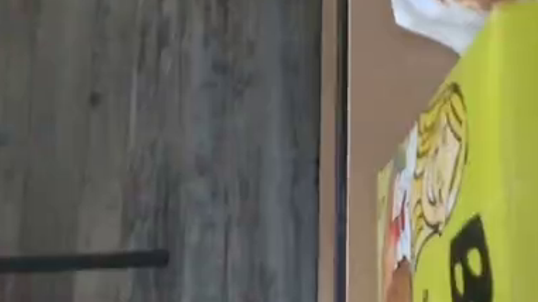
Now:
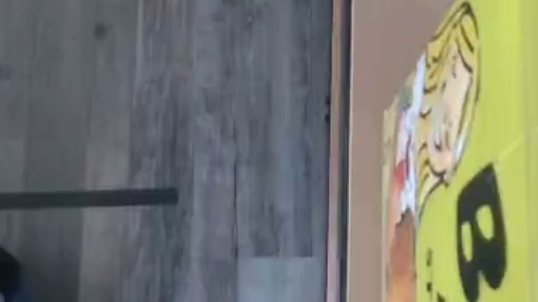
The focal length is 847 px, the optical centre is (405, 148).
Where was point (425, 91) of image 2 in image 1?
[418, 155]
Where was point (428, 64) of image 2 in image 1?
[420, 132]
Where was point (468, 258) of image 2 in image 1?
[460, 293]
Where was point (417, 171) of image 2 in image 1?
[412, 224]
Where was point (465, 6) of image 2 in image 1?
[453, 86]
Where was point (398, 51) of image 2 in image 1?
[393, 120]
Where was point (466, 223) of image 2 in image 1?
[458, 264]
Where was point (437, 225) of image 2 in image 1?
[431, 268]
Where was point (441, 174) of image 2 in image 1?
[435, 225]
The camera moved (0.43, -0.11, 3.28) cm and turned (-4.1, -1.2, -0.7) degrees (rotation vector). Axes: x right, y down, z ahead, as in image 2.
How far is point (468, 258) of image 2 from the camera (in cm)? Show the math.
In image 1: (460, 293)
Lens distortion: small
Without the rotation = (460, 293) rotated by (4.1, 1.2, 0.7) degrees = (476, 232)
Disparity in y = 232 - 258 = -26 px
Pixels from centre = 232 - 148 = 84 px
Depth = (focal length * move down - pixels from centre * move ahead) / disparity = (847 * (-0.11) - 84 * 3.28) / (-26) = (-93.17 - 275.52) / (-26) = -368.69 / (-26) = 14.2 cm
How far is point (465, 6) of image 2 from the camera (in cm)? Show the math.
In image 1: (453, 86)
Lens distortion: small
Without the rotation = (453, 86) rotated by (4.1, 1.2, 0.7) degrees = (472, 25)
Disparity in y = 25 - 6 = 19 px
Pixels from centre = 25 - 148 = -123 px
Depth = (focal length * move down - pixels from centre * move ahead) / disparity = (847 * (-0.11) - (-123) * 3.28) / 19 = (-93.17 - (-403.44)) / 19 = 310.27 / 19 = 16.3 cm
